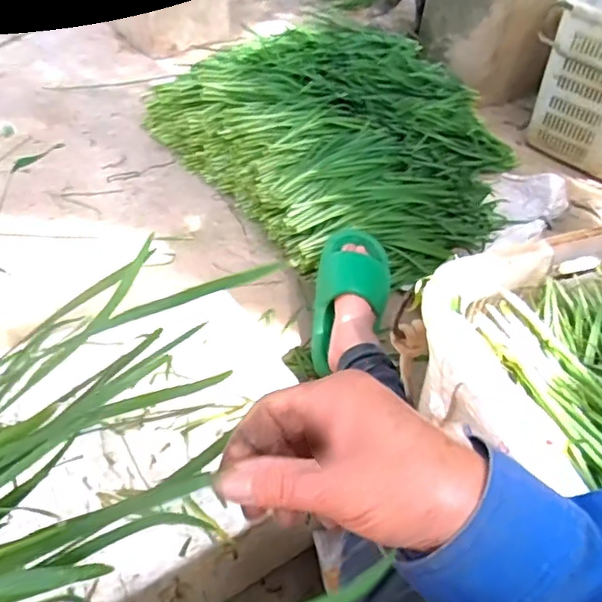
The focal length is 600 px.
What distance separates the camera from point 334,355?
0.903 meters

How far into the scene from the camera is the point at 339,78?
1162mm

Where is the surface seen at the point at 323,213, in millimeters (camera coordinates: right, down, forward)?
(40, -156, 1069)

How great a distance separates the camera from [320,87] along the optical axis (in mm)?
1148

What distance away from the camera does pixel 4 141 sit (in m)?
1.371

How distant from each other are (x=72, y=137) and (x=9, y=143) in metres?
0.139

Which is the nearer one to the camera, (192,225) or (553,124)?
(192,225)

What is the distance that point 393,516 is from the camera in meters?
0.248

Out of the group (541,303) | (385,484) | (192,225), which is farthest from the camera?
(192,225)

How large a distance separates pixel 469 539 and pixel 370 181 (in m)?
0.922

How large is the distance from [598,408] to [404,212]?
0.637m

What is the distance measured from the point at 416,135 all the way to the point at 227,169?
1.206 feet

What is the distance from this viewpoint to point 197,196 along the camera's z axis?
1.257 metres

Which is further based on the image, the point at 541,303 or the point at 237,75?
the point at 237,75

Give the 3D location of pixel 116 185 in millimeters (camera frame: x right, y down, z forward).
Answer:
(-389, -243, 1254)

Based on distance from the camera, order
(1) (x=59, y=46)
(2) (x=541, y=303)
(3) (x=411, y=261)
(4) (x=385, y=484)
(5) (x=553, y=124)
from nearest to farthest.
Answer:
1. (4) (x=385, y=484)
2. (2) (x=541, y=303)
3. (3) (x=411, y=261)
4. (5) (x=553, y=124)
5. (1) (x=59, y=46)

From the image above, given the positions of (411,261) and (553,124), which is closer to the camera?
(411,261)

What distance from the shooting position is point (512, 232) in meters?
1.167

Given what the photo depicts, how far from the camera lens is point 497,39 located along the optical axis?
1.447m

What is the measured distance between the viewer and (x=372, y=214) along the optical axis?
109.1 centimetres

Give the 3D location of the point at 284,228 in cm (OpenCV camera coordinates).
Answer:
(-3.0, -13.1, 106.9)

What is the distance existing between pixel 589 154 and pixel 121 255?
3.404 ft

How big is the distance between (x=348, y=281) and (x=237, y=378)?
0.870 ft
